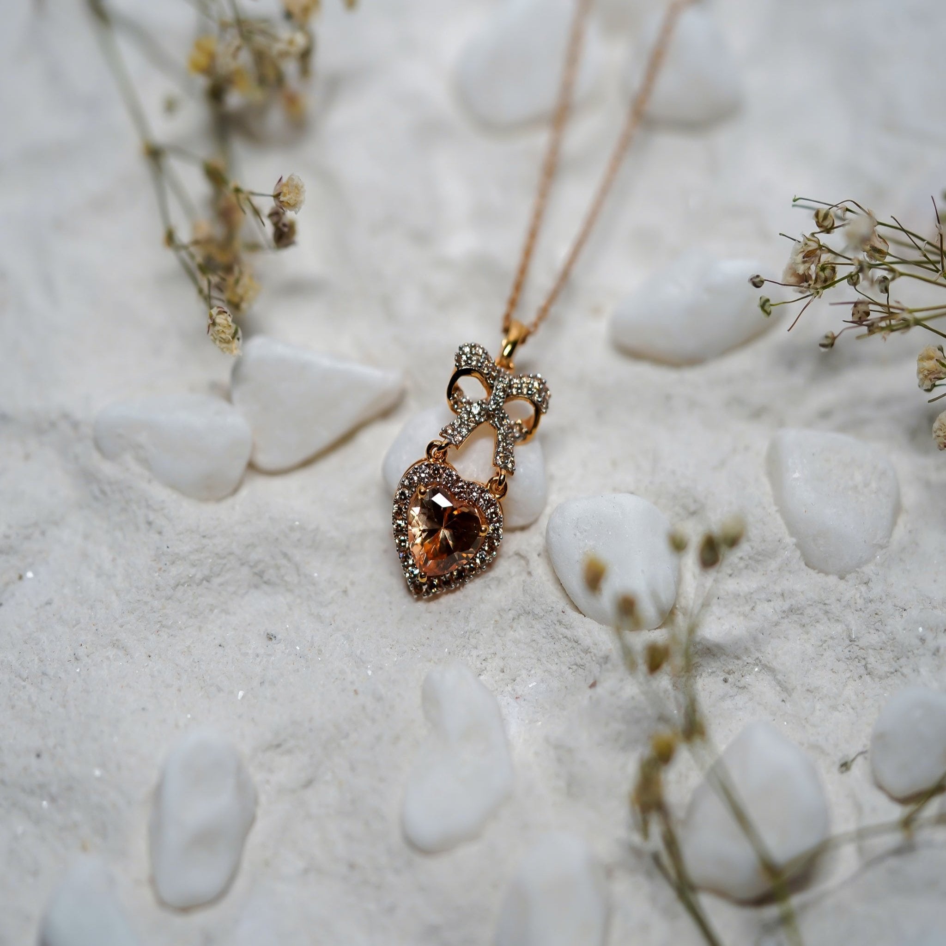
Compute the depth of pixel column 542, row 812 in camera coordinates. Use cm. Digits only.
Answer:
11.1
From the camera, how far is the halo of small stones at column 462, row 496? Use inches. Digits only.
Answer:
4.8
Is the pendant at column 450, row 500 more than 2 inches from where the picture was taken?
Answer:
Yes
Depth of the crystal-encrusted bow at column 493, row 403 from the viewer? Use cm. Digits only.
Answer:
12.6
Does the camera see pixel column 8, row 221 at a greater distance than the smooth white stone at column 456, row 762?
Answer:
Yes
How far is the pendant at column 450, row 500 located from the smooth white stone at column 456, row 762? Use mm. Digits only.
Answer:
26
